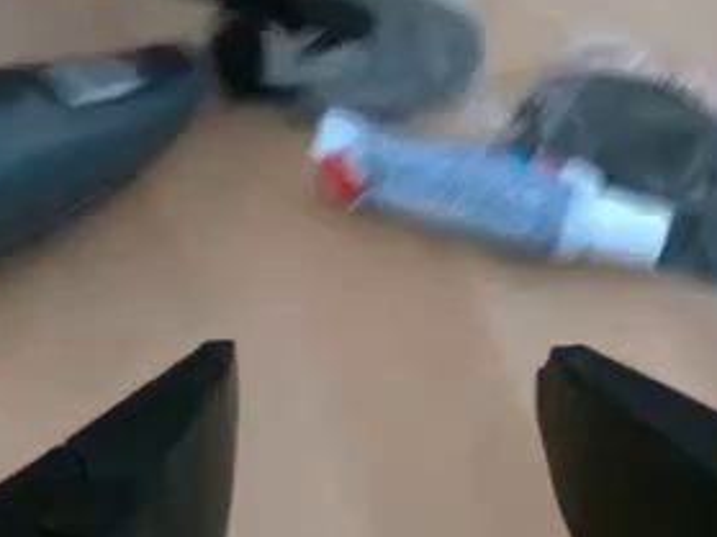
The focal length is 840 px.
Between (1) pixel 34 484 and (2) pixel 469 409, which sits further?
(2) pixel 469 409

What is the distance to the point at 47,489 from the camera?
66 millimetres

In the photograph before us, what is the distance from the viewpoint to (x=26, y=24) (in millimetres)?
304

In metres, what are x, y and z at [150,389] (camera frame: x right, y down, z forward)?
(-0.022, 0.013, 0.089)

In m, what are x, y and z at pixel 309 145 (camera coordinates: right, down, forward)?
(-0.017, -0.041, 0.276)

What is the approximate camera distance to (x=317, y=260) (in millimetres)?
246

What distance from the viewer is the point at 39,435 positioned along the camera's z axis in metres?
0.198

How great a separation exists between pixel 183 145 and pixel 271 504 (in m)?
0.126

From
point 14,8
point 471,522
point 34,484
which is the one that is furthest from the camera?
point 14,8

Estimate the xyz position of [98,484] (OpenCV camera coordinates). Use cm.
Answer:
(-2.1, 1.7, 6.7)

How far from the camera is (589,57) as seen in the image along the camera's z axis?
0.331 meters

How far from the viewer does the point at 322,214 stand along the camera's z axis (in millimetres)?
259

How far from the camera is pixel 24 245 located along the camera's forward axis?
234 mm

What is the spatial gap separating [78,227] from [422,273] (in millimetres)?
102

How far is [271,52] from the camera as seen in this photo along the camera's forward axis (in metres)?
0.286

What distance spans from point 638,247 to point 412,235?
0.065 metres

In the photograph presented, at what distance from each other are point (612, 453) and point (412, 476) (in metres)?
0.121

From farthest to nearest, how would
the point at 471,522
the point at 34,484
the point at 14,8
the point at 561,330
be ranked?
the point at 14,8 → the point at 561,330 → the point at 471,522 → the point at 34,484

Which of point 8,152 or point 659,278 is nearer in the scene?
point 8,152

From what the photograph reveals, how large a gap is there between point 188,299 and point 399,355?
0.196 feet

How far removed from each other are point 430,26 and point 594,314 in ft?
0.395

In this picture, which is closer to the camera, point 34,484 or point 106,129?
point 34,484

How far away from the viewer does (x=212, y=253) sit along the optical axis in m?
0.243
